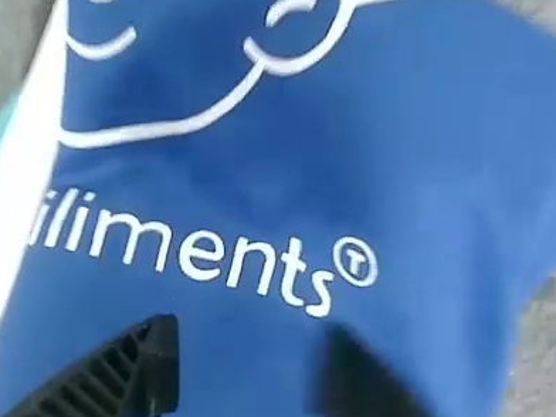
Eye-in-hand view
The distance separating the blue shirt at <355, 131> and point <481, 84> is roughly 43 mm.
The distance from the camera to the blue shirt at <355, 131> comes out to 200 mm.
From point <414, 168> to point <132, 190> it is 85 mm.
Comparing point <529, 329> with point <414, 168>, the object at greater depth is point <529, 329>.
